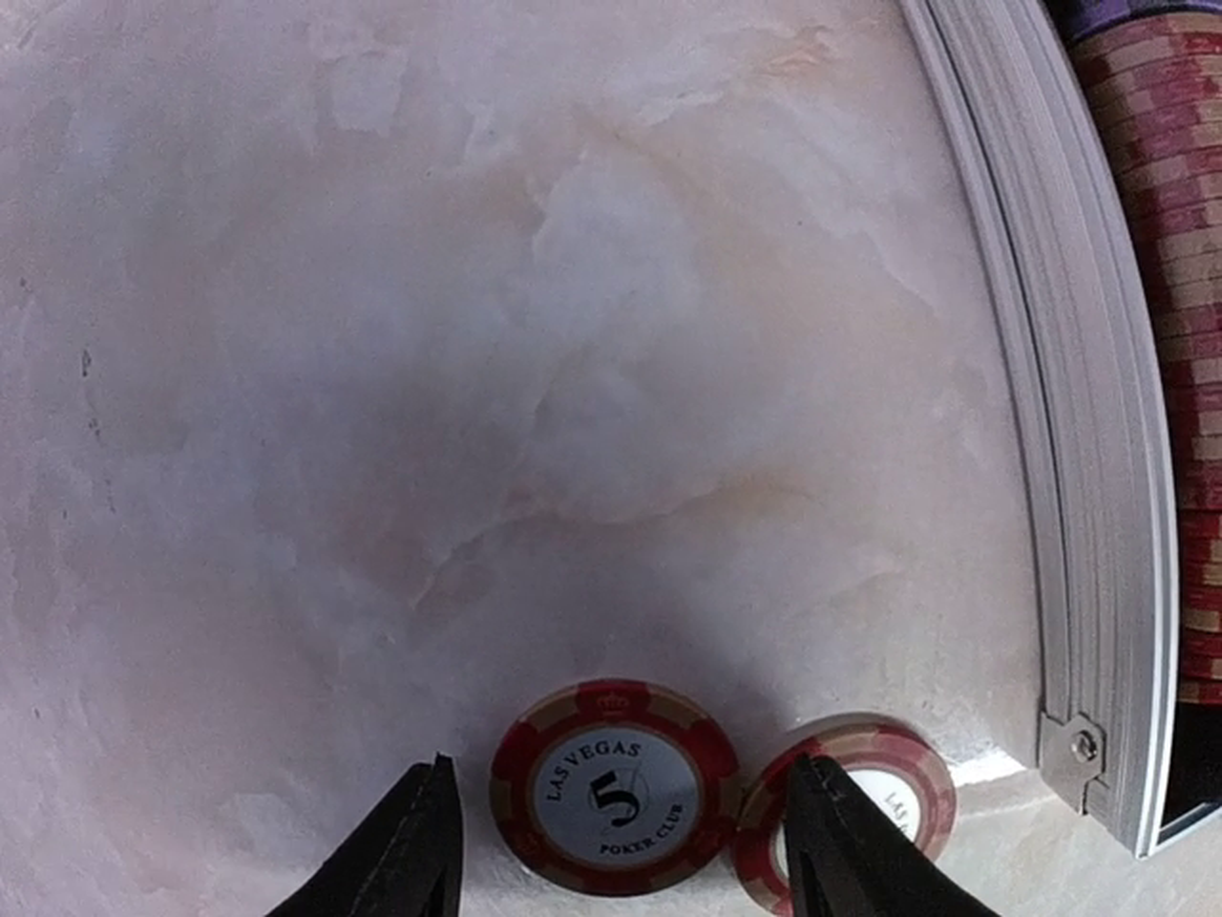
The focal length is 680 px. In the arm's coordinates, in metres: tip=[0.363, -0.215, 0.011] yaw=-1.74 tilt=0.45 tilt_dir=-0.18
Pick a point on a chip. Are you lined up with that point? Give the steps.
Chip: at (617, 782)
Going straight down, the gripper lands at: (621, 789)
Error right in the picture: about 0.000 m
Error up in the picture: about 0.001 m
Picture right, in the arm's axes = (cos(yaw), sin(yaw)) = (cos(-1.74), sin(-1.74)) = (-0.168, -0.986)
Picture up, in the arm's axes = (-sin(yaw), cos(yaw)) = (0.986, -0.168)
Move = error right * picture right + error up * picture up = 0.000 * (-0.168, -0.986) + 0.001 * (0.986, -0.168) = (0.001, 0.000) m
Target = tip + move = (0.363, -0.215) + (0.001, 0.000) = (0.364, -0.215) m
Distance to move = sqrt(0.001^2 + 0.000^2) = 0.001 m
Lined up (within 0.02 m)? 0.001 < 0.02, so yes
